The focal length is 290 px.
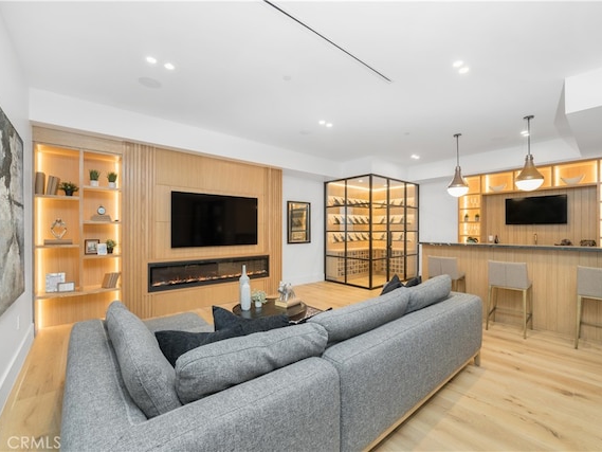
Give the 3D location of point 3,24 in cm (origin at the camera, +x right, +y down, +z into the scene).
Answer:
(-221, -149, 217)

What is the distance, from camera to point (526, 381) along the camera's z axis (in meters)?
2.46

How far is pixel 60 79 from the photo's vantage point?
3.02 metres

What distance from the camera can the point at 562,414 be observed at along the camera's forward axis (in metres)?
2.05

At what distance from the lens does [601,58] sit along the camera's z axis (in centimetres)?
263

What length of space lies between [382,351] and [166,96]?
3.45 metres

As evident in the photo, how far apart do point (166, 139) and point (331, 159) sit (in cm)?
338

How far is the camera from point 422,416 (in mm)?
2019

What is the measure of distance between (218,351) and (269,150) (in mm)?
4501

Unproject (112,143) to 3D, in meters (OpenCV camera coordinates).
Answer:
(-2.48, -1.09, 3.87)

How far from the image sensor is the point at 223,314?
1.60 m

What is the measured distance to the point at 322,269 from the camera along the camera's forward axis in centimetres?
694

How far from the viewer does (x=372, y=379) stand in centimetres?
153

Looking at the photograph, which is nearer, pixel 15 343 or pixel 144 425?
pixel 144 425

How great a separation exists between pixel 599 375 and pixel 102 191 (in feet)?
18.8

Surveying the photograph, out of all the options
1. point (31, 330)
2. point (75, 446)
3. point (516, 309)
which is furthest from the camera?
point (516, 309)

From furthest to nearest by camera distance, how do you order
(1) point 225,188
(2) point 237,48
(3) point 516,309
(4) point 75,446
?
(1) point 225,188 → (3) point 516,309 → (2) point 237,48 → (4) point 75,446

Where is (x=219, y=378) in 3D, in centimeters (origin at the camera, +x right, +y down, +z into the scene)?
(-31, 57, 111)

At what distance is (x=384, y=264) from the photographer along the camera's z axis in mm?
6359

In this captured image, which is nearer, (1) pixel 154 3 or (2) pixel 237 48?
(1) pixel 154 3

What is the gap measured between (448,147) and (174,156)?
15.5ft

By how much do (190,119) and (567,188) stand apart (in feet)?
21.3

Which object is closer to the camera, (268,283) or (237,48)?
(237,48)
